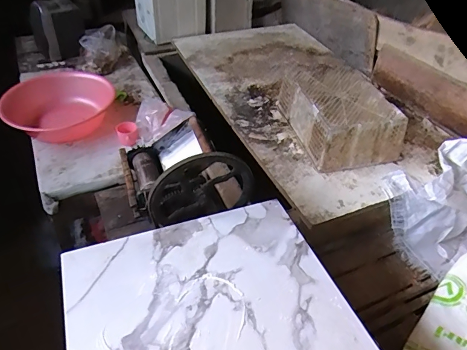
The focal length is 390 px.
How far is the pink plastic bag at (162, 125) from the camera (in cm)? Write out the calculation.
Edges: (139, 145), (189, 110)
Actual span ≈ 25.2 cm
Span in the image = √((189 - 139)² + (145 - 110)²) = 61 px
Depth = focal length × actual span / span in the image = 390 × 25.2 / 61 = 161.1 cm
